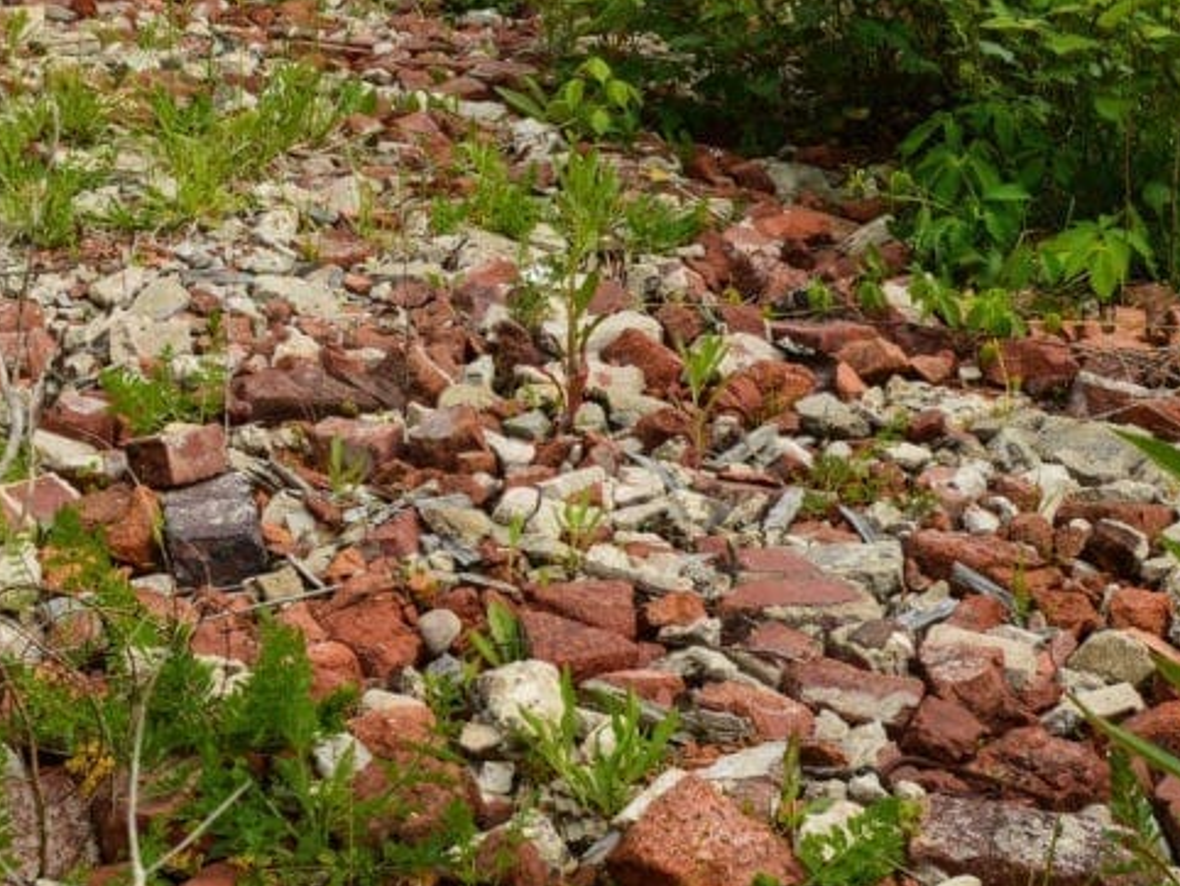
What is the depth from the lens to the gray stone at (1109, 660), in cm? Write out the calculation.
Edge pixels: (1062, 667), (1155, 668)
Actual size across the view ≈ 13.2 cm
Size in the image = sqrt((1155 - 1062)^2 + (668 - 667)^2) = 93 px
Focal length ≈ 2040 px
Distance = focal length * actual size / size in the image = 2040 * 13.2 / 93 = 289.5 cm
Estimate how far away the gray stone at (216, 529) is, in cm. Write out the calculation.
Edge pixels: (220, 475), (220, 586)
Actual size across the view ≈ 16.4 cm
Size in the image = 586 - 475 = 111 px
Distance = focal length * actual size / size in the image = 2040 * 16.4 / 111 = 301.4 cm
